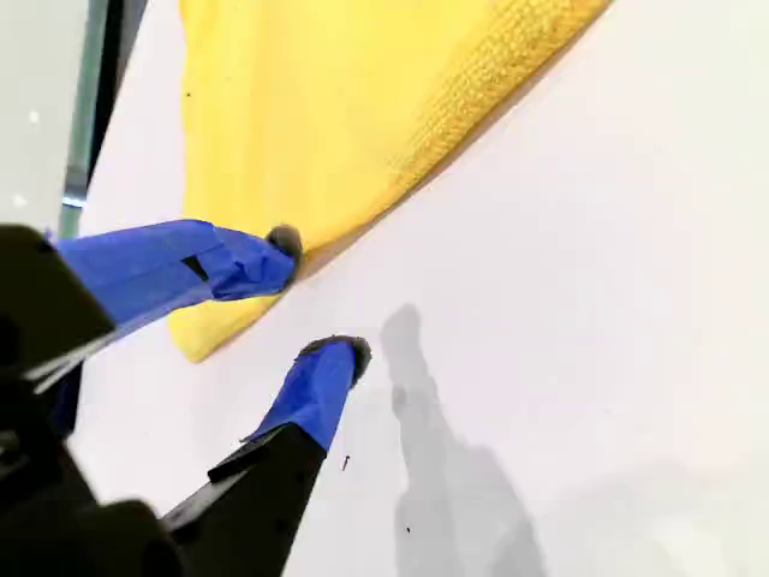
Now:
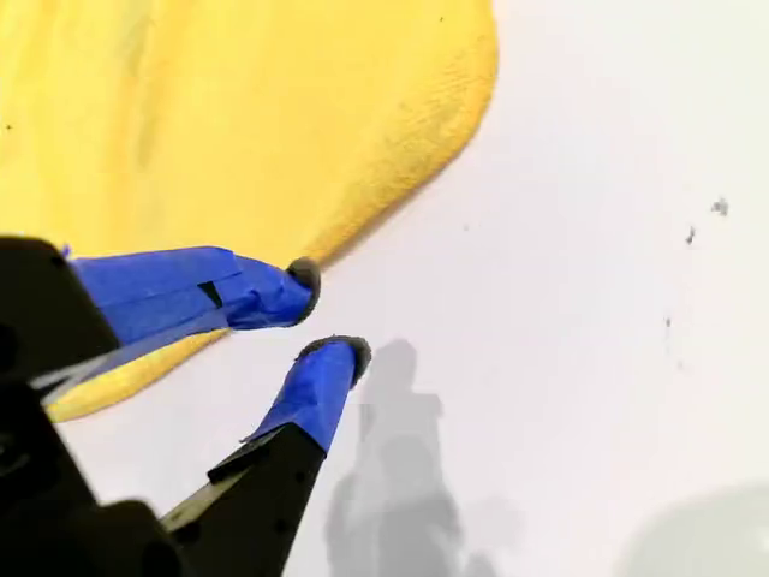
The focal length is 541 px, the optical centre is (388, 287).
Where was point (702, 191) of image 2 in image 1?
out of view
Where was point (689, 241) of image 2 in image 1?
out of view
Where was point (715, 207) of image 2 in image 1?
out of view
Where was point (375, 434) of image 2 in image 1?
[505, 280]
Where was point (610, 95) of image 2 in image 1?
out of view
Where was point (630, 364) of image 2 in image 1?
out of view
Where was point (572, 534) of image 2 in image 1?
out of view
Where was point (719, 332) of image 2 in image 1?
out of view
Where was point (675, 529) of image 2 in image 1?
out of view
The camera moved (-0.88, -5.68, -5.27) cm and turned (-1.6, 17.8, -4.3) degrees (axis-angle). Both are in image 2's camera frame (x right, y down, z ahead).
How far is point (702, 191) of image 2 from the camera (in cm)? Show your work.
Same point in image 1: out of view, so can't triangulate
Estimated depth: about 14.6 cm
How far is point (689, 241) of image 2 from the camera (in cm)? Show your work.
Same point in image 1: out of view, so can't triangulate
Estimated depth: about 14.6 cm
